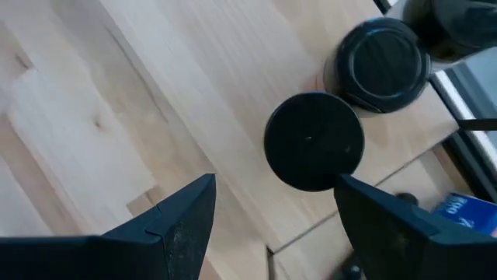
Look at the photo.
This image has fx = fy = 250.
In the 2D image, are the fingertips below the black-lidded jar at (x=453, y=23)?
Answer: yes
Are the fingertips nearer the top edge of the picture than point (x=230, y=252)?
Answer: yes
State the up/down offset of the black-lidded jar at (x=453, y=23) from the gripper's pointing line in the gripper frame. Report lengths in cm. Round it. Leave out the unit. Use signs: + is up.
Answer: +7
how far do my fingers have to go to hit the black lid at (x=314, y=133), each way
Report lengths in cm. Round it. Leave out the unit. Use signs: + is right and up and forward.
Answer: [+2, +2, +1]
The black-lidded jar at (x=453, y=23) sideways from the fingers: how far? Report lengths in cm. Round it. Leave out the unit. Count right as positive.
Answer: +8
